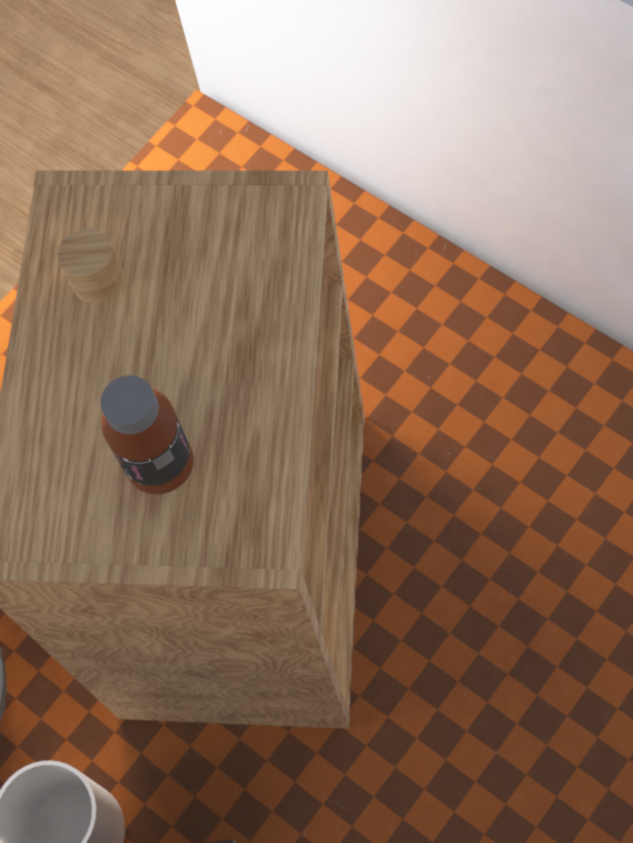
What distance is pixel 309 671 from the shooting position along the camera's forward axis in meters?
1.01

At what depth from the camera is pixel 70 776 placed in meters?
1.15

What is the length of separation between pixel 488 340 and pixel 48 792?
0.56 m

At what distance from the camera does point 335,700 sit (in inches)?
43.00

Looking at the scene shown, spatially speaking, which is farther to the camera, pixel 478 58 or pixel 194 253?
pixel 478 58

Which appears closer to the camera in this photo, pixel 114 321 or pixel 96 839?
pixel 114 321

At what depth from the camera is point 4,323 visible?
1378 millimetres

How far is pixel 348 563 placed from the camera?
4.055ft

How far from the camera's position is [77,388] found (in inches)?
34.81

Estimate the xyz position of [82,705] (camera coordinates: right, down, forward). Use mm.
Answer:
(-203, 246, 1218)

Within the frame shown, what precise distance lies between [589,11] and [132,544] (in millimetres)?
486

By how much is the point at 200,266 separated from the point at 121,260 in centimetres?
5.3

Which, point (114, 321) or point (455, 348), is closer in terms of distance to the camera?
point (114, 321)

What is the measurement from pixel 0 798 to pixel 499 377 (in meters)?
0.57

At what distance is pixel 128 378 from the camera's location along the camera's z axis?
780mm

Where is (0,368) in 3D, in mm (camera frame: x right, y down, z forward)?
(-305, -51, 1358)

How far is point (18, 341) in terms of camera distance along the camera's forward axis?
902mm
